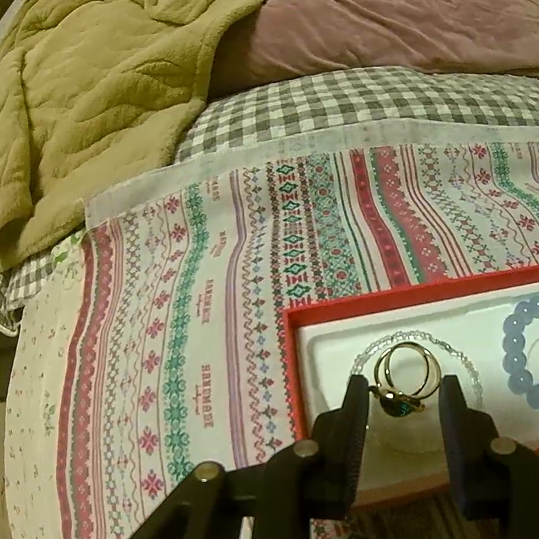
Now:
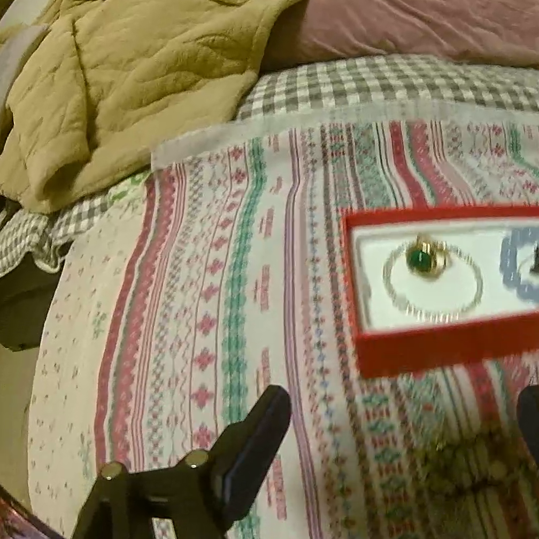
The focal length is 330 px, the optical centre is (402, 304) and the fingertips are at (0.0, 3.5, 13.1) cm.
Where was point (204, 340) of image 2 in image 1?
[149, 461]
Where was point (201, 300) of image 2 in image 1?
[140, 407]
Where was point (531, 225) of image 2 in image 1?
[537, 291]
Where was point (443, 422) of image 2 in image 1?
out of view
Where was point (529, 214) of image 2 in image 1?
[534, 277]
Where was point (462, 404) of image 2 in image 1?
out of view
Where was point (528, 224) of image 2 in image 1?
[534, 291]
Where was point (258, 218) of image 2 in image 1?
[196, 295]
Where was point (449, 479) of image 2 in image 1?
out of view
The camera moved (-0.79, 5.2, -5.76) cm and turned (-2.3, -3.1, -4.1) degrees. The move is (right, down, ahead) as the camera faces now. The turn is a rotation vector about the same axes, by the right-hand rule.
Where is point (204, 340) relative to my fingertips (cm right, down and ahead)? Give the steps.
Match in image 1: (149, 461)
Lens distortion: too large to triangulate
Estimated depth ≈ 20.9 cm
Right of the camera ≈ -14.4 cm
Down from the camera ≈ 2.6 cm
Offset = (right, down, depth) − fingertips = (-14.4, 2.6, 20.9) − (0.0, 3.5, 13.1) = (-14.4, -0.9, 7.8) cm
Between the fingers? no
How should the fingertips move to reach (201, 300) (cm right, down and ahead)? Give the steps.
Match in image 1: (140, 407)
Lens distortion: too large to triangulate
Estimated depth ≈ 22.6 cm
Right of the camera ≈ -15.8 cm
Down from the camera ≈ -0.4 cm
Offset = (right, down, depth) − fingertips = (-15.8, -0.4, 22.6) − (0.0, 3.5, 13.1) = (-15.8, -3.9, 9.5) cm
Between the fingers? no
